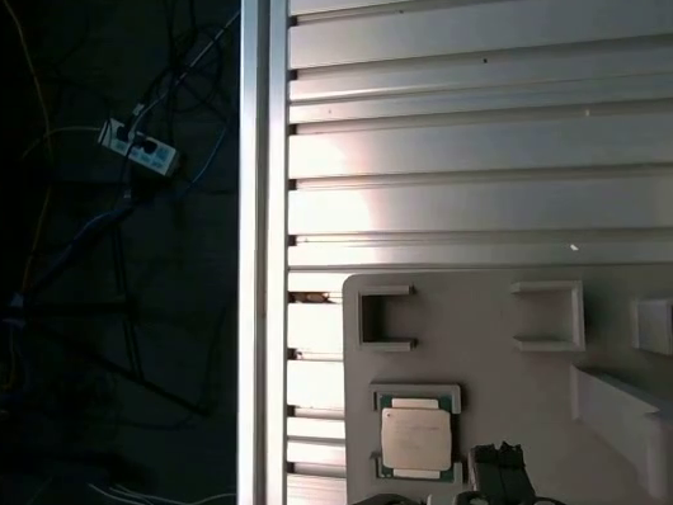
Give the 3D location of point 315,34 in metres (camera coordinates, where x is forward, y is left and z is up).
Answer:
(0.361, 0.015, 0.153)

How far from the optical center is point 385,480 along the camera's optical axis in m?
0.315

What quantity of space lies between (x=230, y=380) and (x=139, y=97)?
78.4 cm

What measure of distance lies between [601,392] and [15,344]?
5.120ft

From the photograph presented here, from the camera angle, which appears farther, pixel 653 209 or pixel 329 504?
pixel 329 504

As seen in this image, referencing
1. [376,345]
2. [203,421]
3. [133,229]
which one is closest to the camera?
[376,345]

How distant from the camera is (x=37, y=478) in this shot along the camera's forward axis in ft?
4.400

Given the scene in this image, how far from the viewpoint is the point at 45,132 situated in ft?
4.657

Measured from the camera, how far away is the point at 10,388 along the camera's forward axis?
1.386 m

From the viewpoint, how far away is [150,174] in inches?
51.82

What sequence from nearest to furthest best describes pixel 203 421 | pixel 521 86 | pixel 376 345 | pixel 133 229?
1. pixel 376 345
2. pixel 521 86
3. pixel 203 421
4. pixel 133 229

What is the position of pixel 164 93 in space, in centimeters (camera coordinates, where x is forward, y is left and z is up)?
(132.6, 45.0, 41.6)

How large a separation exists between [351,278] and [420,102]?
126mm

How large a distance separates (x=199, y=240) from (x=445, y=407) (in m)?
1.052

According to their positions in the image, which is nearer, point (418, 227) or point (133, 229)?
point (418, 227)

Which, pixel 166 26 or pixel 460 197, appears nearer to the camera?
pixel 460 197

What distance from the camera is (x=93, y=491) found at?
4.237ft

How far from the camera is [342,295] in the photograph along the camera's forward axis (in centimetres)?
33.9

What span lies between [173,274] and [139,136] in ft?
1.254

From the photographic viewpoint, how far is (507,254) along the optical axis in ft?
1.053

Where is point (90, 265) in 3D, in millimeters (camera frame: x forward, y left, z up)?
(1342, 664, -36)

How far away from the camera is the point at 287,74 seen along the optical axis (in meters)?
0.363

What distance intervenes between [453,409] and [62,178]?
140.3 centimetres
